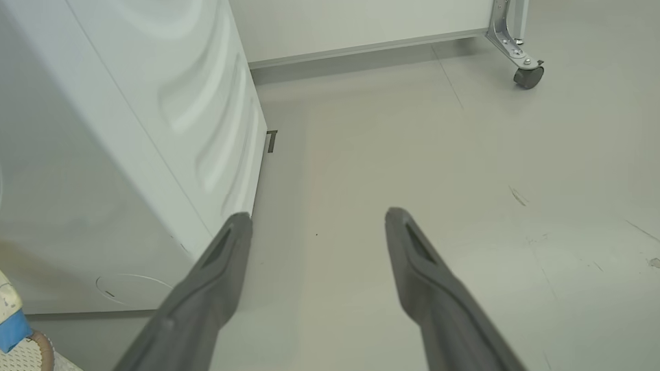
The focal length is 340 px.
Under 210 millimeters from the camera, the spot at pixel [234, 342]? No
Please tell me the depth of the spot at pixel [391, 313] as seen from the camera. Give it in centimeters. It's roughly 45.9 centimeters from the lens.
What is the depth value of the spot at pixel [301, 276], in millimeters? Its depth is about 515 millimeters.
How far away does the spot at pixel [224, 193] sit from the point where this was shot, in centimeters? The camera is 47.0 centimeters from the spot at pixel [224, 193].
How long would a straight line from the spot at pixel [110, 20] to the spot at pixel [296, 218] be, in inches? About 15.6 inches, straight-line.
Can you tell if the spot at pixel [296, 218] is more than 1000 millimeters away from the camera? No
